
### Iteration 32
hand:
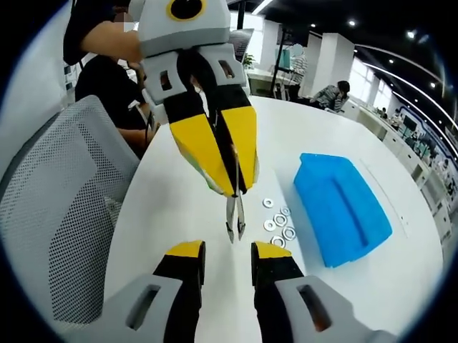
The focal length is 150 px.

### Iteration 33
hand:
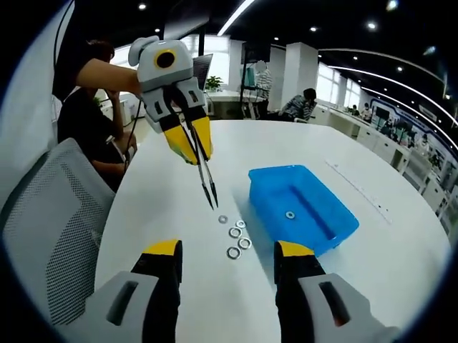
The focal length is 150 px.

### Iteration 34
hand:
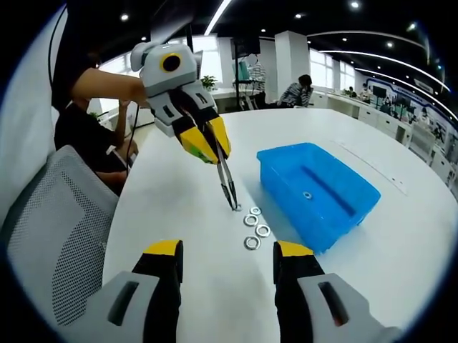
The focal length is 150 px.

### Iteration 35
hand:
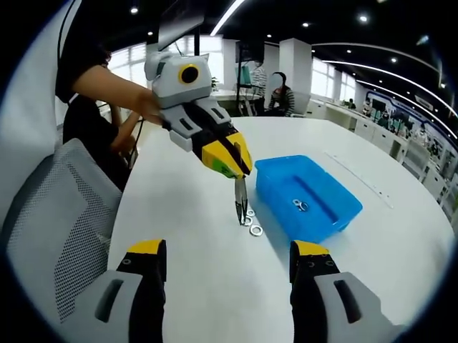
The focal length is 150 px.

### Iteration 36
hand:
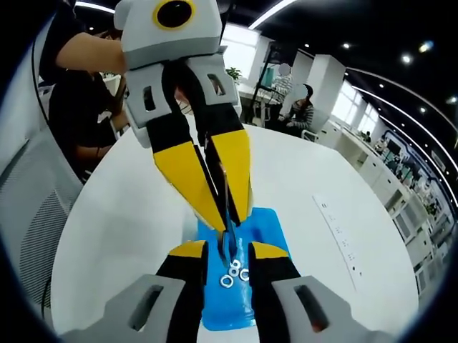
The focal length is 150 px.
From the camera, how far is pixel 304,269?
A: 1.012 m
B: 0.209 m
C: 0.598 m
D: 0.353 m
B
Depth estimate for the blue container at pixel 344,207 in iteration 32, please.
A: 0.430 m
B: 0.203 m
B
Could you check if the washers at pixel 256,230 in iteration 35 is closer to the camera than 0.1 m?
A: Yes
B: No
B
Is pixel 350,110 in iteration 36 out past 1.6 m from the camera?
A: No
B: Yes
B
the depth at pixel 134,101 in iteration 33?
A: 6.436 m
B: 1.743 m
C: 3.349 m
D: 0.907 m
C
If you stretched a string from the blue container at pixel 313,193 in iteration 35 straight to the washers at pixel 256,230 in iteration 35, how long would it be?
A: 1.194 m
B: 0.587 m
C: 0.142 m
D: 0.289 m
C
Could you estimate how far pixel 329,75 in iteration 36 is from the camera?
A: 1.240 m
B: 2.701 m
B
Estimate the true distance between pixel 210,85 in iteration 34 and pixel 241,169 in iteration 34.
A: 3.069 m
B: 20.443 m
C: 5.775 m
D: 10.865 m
A
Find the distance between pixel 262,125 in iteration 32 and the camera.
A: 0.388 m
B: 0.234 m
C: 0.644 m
A
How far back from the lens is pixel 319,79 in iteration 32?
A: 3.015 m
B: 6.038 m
A
